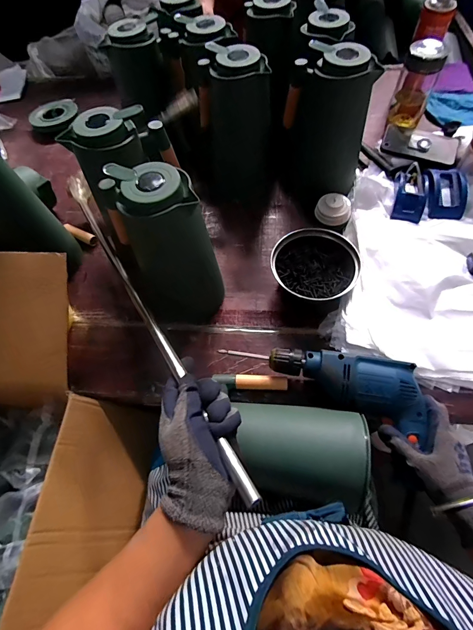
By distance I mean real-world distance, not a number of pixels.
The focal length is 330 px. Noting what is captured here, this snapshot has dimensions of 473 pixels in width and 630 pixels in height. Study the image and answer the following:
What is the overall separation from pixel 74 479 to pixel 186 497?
0.936 feet

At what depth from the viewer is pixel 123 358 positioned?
0.577 meters

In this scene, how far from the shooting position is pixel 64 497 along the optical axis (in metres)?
0.465

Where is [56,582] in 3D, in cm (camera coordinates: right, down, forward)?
(-23.3, 34.7, 42.5)

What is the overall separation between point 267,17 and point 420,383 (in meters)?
0.741

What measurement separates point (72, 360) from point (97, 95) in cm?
84.7

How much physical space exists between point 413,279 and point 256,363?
1.017ft

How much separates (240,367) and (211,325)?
0.308 ft

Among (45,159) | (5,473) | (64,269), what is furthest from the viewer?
(45,159)

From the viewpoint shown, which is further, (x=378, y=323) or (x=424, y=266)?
(x=424, y=266)

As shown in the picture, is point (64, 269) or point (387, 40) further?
point (387, 40)

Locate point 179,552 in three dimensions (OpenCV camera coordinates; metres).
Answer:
(-0.049, 0.206, 0.284)

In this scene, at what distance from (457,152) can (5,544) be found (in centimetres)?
111.8

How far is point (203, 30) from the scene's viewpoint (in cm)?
61.8

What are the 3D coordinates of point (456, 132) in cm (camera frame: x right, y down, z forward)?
(48.8, -40.5, 72.7)

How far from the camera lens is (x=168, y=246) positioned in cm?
46.2

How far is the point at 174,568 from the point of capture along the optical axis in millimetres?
281

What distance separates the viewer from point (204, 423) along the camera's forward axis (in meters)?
0.319

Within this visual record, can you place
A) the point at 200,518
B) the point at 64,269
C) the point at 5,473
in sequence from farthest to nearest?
1. the point at 5,473
2. the point at 64,269
3. the point at 200,518

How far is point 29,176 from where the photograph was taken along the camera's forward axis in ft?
2.203

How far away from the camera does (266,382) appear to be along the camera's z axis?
0.509 metres

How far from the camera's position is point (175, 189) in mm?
398

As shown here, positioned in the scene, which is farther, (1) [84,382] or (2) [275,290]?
(2) [275,290]
